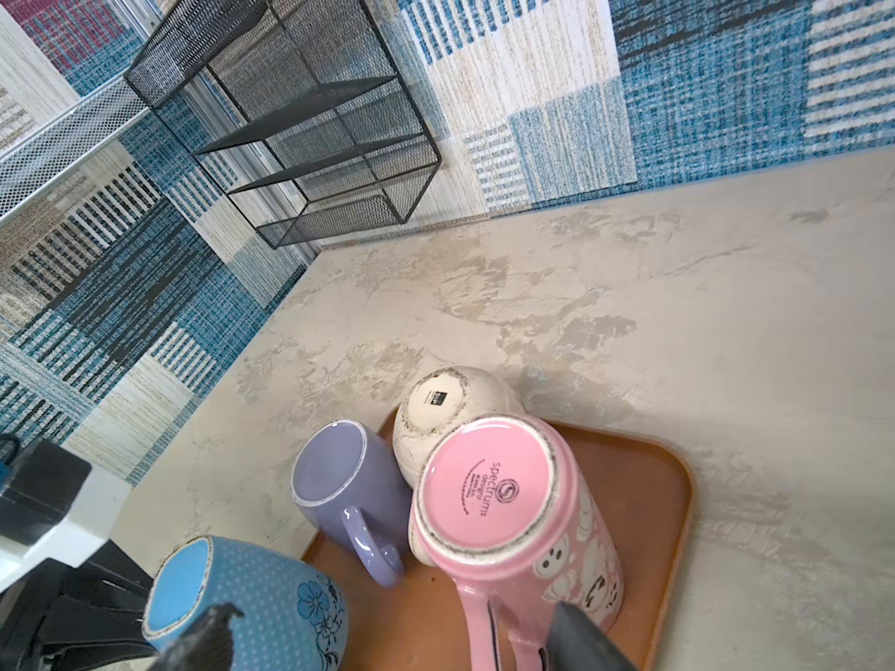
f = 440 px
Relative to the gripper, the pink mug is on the right.
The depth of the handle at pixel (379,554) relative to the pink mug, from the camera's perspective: farther.
